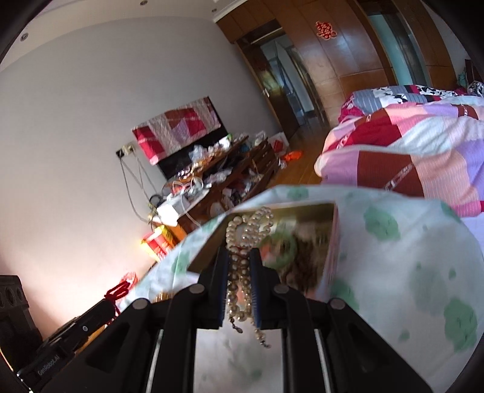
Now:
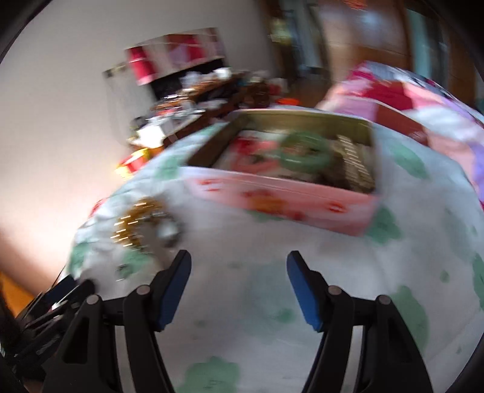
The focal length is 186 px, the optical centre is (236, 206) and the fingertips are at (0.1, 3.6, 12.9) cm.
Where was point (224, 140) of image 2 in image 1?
[217, 242]
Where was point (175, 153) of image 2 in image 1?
[184, 250]
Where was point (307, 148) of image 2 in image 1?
[279, 246]
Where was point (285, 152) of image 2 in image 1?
[263, 254]
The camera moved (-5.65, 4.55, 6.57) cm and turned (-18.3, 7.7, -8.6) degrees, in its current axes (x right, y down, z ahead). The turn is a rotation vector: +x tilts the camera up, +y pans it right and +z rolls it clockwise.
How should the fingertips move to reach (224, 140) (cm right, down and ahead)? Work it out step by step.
Same point in image 1: (217, 242)
Lens distortion: too large to triangulate
Depth by eye ≈ 26.8 cm
Right of the camera ≈ -1.8 cm
Down from the camera ≈ -9.9 cm
From the fingertips = (right, down, depth) - fingertips = (-1.8, -9.9, 26.8) - (0.1, 3.6, 12.9) = (-1.9, -13.5, 13.9) cm
Would closing now pinch that exact spot? no
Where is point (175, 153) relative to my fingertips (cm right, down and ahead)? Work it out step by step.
Same point in image 1: (184, 250)
Lens distortion: too large to triangulate
Depth by eye ≈ 31.4 cm
Right of the camera ≈ -10.9 cm
Down from the camera ≈ -9.5 cm
From the fingertips = (right, down, depth) - fingertips = (-10.9, -9.5, 31.4) - (0.1, 3.6, 12.9) = (-11.0, -13.1, 18.5) cm
Would closing now pinch that exact spot? no
